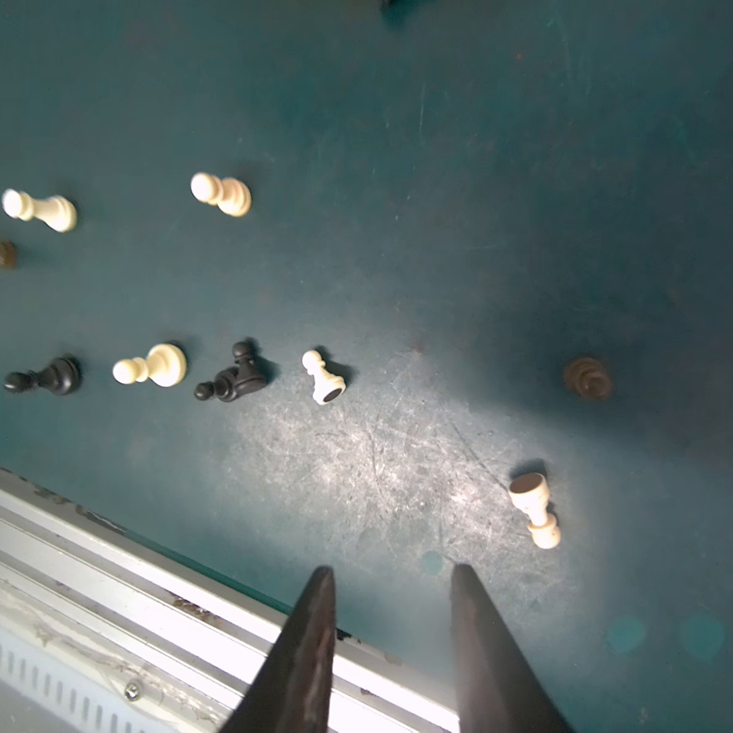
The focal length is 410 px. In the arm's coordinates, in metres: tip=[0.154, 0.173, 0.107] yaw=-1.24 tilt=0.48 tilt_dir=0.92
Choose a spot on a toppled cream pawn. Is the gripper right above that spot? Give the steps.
Toppled cream pawn: at (535, 507)
Going straight down, the gripper lands at: (441, 460)
Error right in the picture ≈ 0.040 m
Error up in the picture ≈ -0.012 m
Picture right, in the arm's axes = (cos(yaw), sin(yaw)) = (cos(-1.24), sin(-1.24)) = (0.325, -0.946)
Picture up, in the arm's axes = (-sin(yaw), cos(yaw)) = (0.946, 0.325)
Move = error right * picture right + error up * picture up = 0.040 * (0.325, -0.946) + (-0.012) * (0.946, 0.325) = (0.002, -0.042) m
Target = tip + move = (0.154, 0.173) + (0.002, -0.042) = (0.156, 0.131) m
Length of the move = sqrt(0.002^2 + (-0.042)^2) = 0.042 m
Lined up (within 0.02 m)? 0.042 >= 0.02, so no
